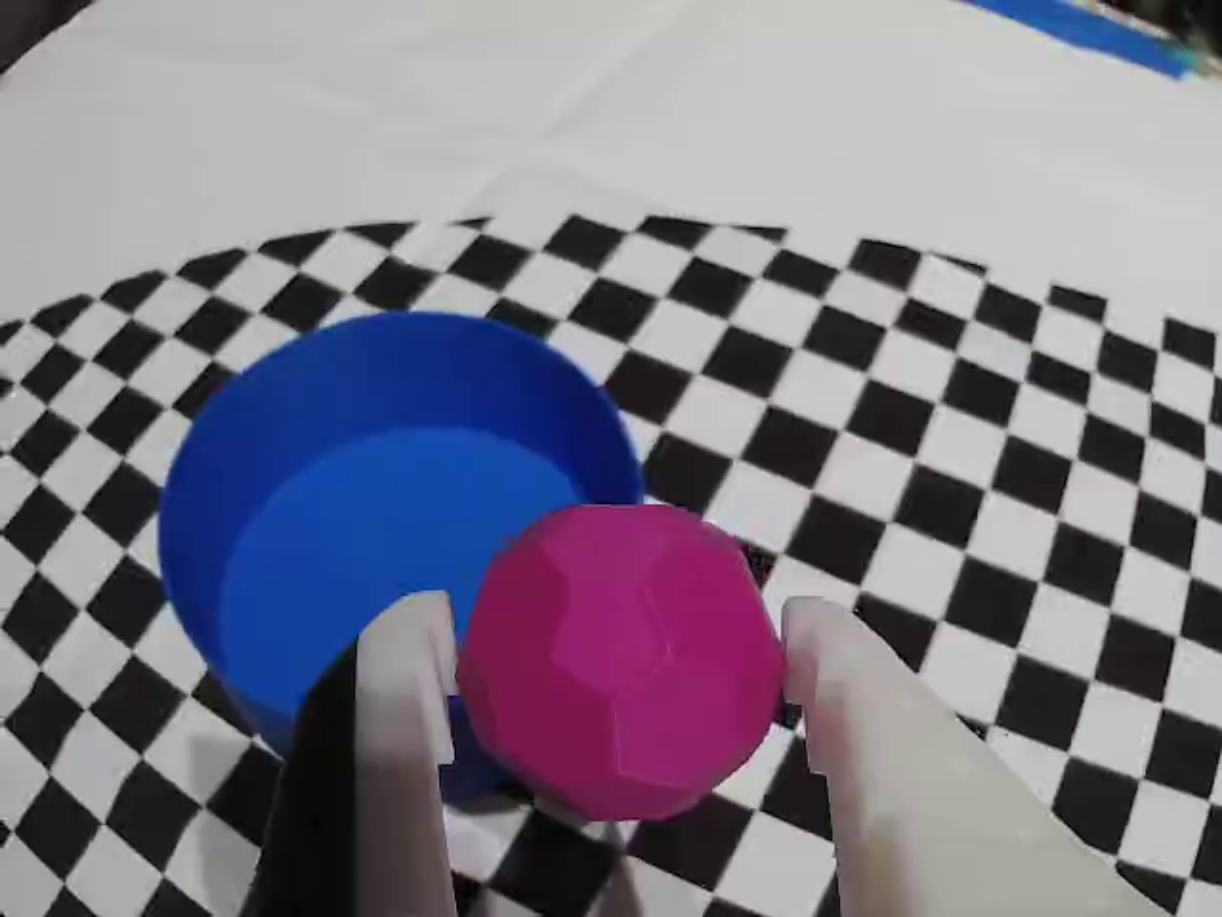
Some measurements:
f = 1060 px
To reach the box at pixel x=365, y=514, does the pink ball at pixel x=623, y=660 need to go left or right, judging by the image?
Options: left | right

left

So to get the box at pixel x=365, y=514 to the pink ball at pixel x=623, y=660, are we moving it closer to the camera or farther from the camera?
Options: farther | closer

closer

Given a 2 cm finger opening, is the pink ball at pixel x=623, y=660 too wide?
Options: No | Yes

Yes

